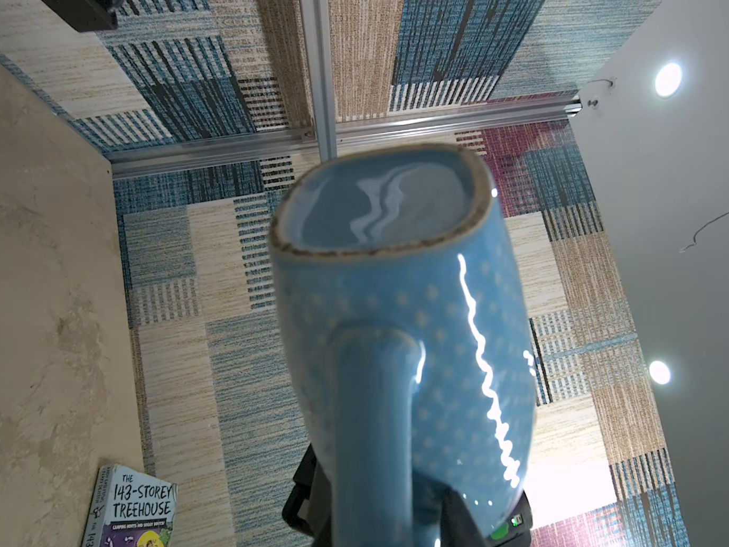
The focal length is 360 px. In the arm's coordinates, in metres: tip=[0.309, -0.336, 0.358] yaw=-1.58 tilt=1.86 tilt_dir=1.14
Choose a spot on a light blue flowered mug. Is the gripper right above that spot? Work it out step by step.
Light blue flowered mug: pixel (403, 318)
Where the gripper would land: left of the picture
Offset right in the picture ≈ -0.018 m, ignoring height (the point only appears right of the landing spot because of the viewpoint)
Offset up in the picture ≈ -0.054 m
Picture right, in the arm's axes = (cos(yaw), sin(yaw)) = (cos(-1.58), sin(-1.58)) = (-0.009, -1.000)
Picture up, in the arm's axes = (-sin(yaw), cos(yaw)) = (1.000, -0.009)
Move = offset right × picture right + offset up × picture up = -0.018 × (-0.009, -1.000) + (-0.054) × (1.000, -0.009) = (-0.054, 0.018) m
New position = tip + move = (0.309, -0.336) + (-0.054, 0.018) = (0.255, -0.318) m
Length of the move = √((-0.054)² + 0.018²) = 0.057 m
Lined up (within 0.02 m)? 0.057 ≥ 0.02, so no
